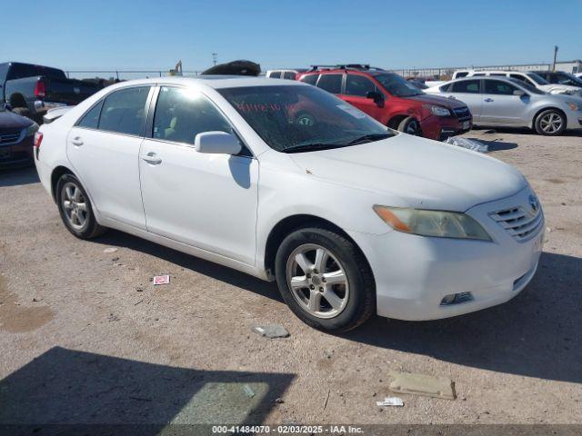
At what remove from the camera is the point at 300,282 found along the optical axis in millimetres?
3371

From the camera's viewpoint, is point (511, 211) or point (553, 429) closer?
point (553, 429)

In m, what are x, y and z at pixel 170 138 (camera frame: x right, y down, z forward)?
(-0.97, -0.64, 4.07)

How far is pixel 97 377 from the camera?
296cm

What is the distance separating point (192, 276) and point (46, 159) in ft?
7.21

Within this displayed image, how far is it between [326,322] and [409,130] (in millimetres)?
7628

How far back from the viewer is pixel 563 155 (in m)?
9.68

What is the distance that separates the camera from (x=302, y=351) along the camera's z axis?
10.5 ft

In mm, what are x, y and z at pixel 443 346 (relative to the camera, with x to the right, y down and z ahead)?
(969, 819, 3225)

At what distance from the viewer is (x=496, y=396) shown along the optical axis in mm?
2732

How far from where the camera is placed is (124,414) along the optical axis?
8.64 feet

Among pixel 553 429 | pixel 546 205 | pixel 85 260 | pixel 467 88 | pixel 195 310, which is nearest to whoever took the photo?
pixel 553 429

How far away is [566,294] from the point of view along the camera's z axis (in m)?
3.83

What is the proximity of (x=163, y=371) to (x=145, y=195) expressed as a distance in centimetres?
170

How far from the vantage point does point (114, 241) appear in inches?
207

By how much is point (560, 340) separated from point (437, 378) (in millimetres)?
955

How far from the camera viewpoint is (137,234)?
452cm

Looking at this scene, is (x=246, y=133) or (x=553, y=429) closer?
(x=553, y=429)

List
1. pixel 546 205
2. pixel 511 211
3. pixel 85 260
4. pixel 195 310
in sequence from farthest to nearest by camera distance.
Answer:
pixel 546 205, pixel 85 260, pixel 195 310, pixel 511 211

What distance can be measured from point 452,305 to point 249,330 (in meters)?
1.35

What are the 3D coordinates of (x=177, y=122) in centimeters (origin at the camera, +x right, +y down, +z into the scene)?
(-91, -77, 408)

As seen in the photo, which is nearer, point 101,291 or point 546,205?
point 101,291

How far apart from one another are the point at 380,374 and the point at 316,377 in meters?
0.38
